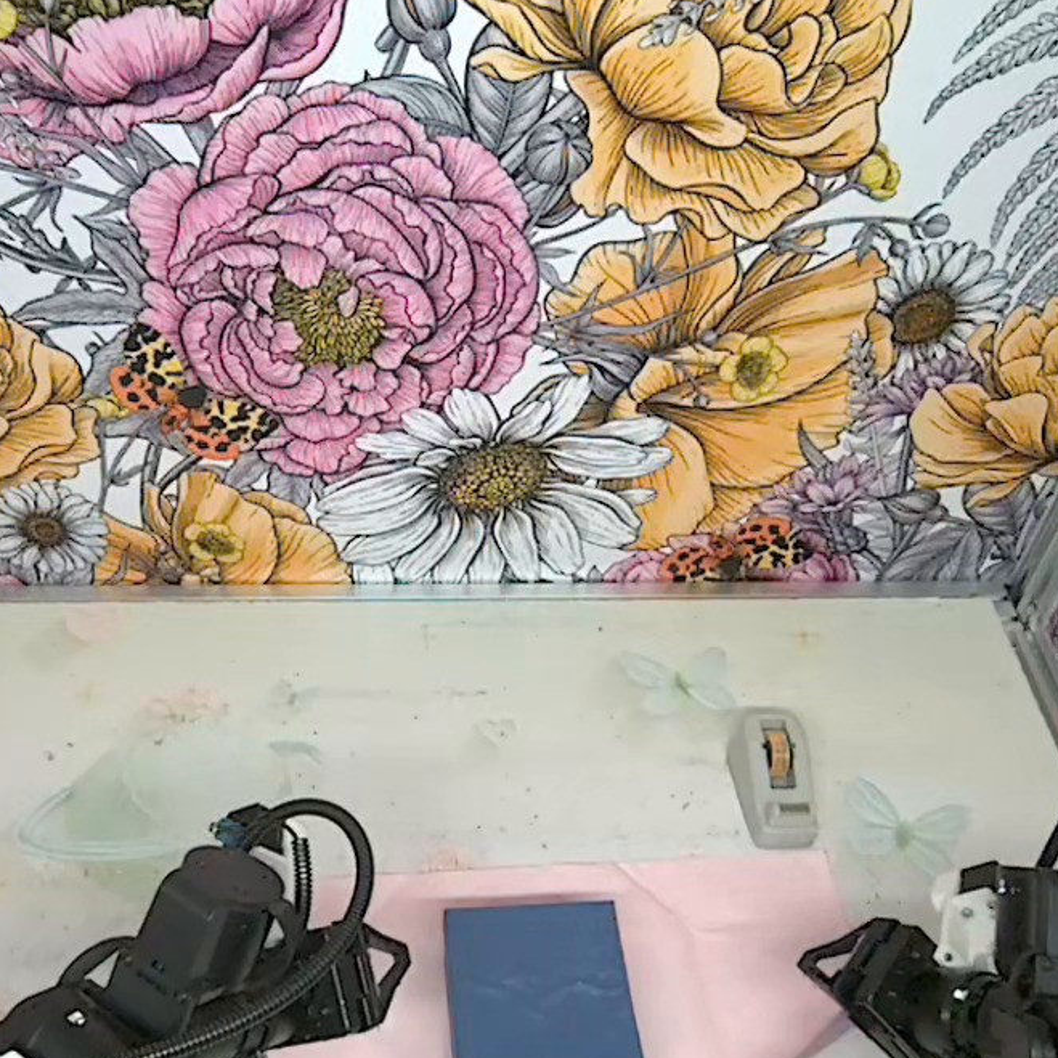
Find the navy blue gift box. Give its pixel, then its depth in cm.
(543, 1009), 87.8 cm
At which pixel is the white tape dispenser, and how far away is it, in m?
(771, 750), 1.056 m
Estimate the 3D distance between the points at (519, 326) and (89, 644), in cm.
51.6
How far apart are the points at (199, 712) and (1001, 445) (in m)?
0.802
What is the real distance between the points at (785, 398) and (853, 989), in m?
0.563
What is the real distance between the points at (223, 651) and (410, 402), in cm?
30.5
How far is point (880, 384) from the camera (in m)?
1.111
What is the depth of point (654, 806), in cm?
107.9
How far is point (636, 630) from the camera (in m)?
1.236
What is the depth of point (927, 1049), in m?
0.787
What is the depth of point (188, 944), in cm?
61.7
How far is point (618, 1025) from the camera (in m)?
0.879
